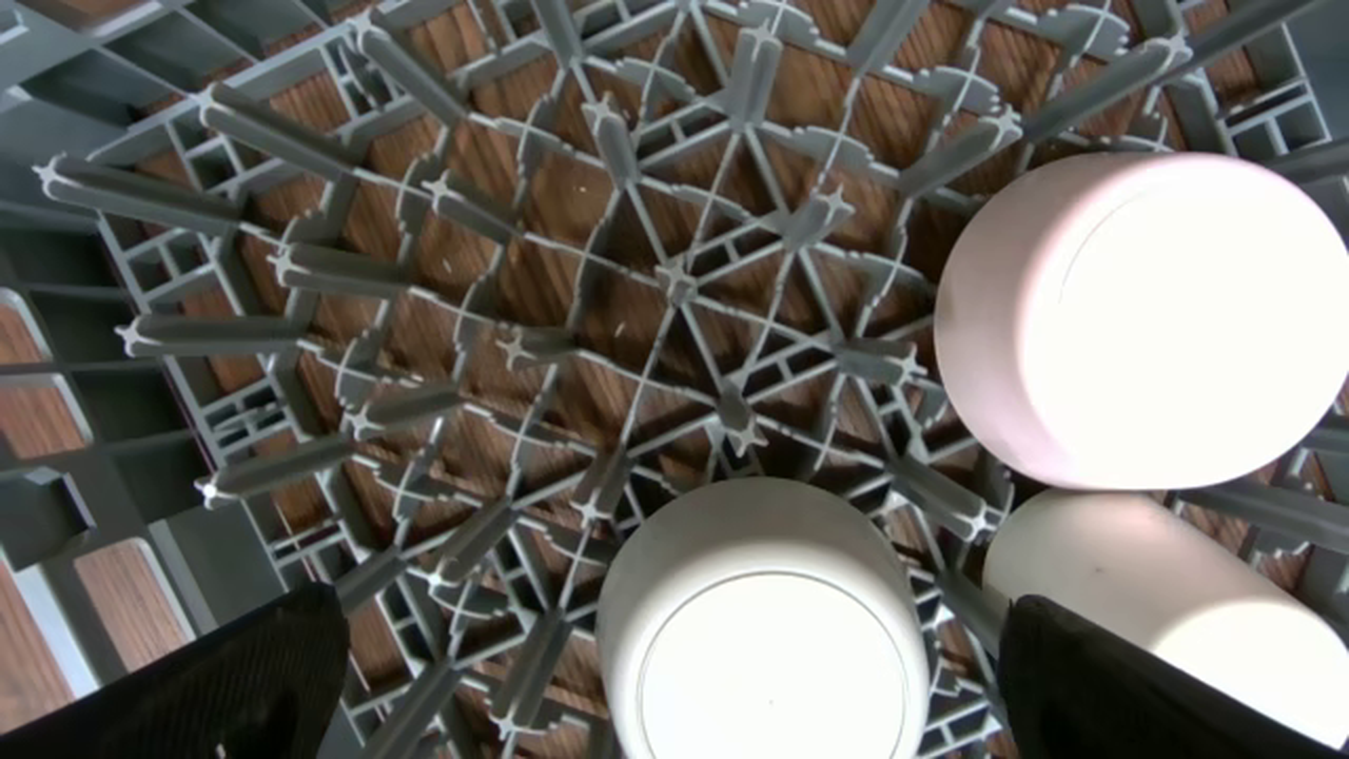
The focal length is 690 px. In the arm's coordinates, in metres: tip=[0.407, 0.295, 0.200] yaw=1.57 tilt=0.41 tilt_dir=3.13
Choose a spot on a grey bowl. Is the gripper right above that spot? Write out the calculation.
Grey bowl: pixel (761, 631)
Where the gripper would land: (671, 440)
Gap right in the image ≈ 0.027 m
Gap up in the image ≈ -0.045 m
Image right, in the arm's axes = (cos(yaw), sin(yaw)) = (cos(1.57), sin(1.57)) = (0.001, 1.000)
Image up, in the arm's axes = (-sin(yaw), cos(yaw)) = (-1.000, 0.001)
Move = gap right * image right + gap up * image up = 0.027 * (0.001, 1.000) + (-0.045) * (-1.000, 0.001) = (0.045, 0.027) m
New position = tip + move = (0.407, 0.295) + (0.045, 0.027) = (0.452, 0.322) m
Length of the move = sqrt(0.045^2 + 0.027^2) = 0.052 m
Lined up (within 0.02 m)? 0.052 >= 0.02, so no
